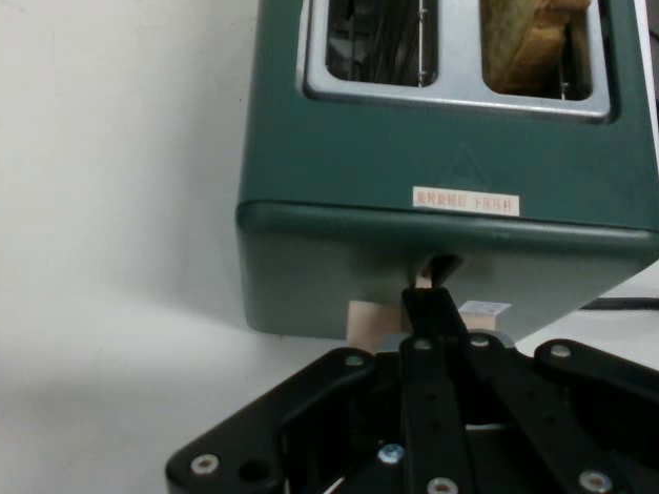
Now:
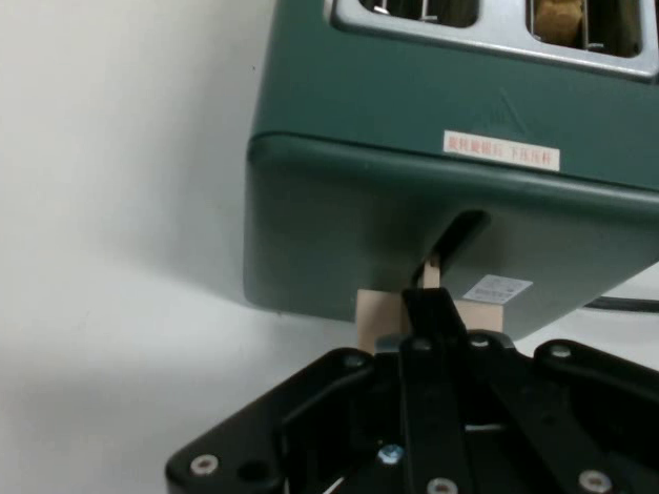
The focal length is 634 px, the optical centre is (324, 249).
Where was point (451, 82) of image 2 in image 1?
[416, 140]
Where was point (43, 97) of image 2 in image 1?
[41, 144]
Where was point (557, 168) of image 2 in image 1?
[517, 213]
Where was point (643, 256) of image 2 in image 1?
[607, 280]
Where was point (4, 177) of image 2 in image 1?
[11, 225]
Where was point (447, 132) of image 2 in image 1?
[415, 188]
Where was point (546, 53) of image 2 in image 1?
[502, 103]
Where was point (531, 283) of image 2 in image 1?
[509, 305]
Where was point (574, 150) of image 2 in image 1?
[532, 195]
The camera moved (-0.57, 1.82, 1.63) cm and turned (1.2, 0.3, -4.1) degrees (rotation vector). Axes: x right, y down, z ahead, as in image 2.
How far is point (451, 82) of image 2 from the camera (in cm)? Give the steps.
Same point in image 1: (416, 140)
Lens distortion: small
Without the rotation = (416, 140) rotated by (-1.2, -0.3, 4.1) degrees = (419, 160)
Shift in y = 160 - 82 = 78 px
Pixels from centre = 160 - 249 = -89 px
Depth = (focal length * move down - pixels from centre * move ahead) / shift = (634 * 1.82 - (-89) * 1.63) / 78 = (1153.88 - (-145.07)) / 78 = 1298.95 / 78 = 16.7 cm
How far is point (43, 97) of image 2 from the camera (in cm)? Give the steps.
Same point in image 1: (41, 144)
Lens distortion: small
Without the rotation = (41, 144) rotated by (-1.2, -0.3, 4.1) degrees = (46, 137)
Shift in y = 137 - 97 = 40 px
Pixels from centre = 137 - 249 = -112 px
Depth = (focal length * move down - pixels from centre * move ahead) / shift = (634 * 1.82 - (-112) * 1.63) / 40 = (1153.88 - (-182.56)) / 40 = 1336.44 / 40 = 33.4 cm
